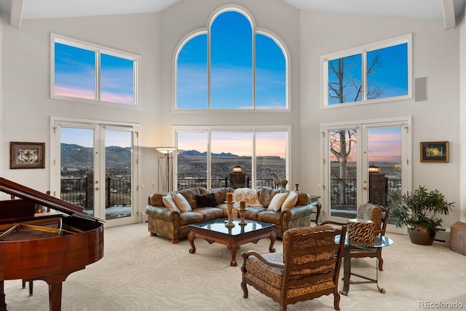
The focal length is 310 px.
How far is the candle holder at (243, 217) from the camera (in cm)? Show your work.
Edges: (242, 209), (242, 225)
Actual size ≈ 29.9 cm
Apparent size = 225 - 209 = 16 px
Depth = focal length * actual size / apparent size = 310 * 29.9 / 16 = 579.3 cm
